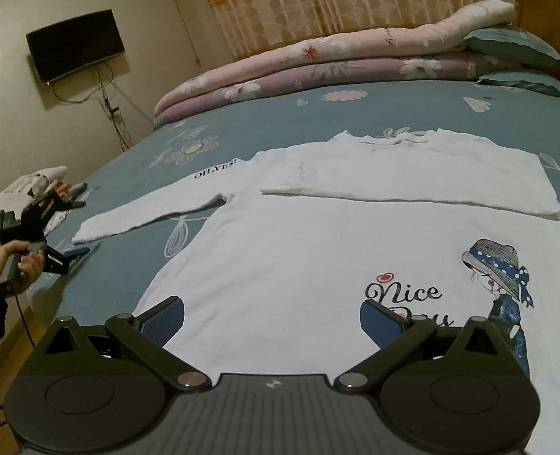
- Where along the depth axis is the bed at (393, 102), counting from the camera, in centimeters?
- It's 59.4 centimeters away.
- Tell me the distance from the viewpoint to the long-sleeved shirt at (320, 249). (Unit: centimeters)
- It's 26.6 centimeters away.
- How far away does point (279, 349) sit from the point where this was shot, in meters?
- Around 0.194 meters.
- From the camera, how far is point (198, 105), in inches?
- Around 48.3 inches.
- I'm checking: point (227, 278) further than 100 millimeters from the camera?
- yes
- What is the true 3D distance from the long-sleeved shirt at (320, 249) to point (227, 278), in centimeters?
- Just about 9.6 centimeters.
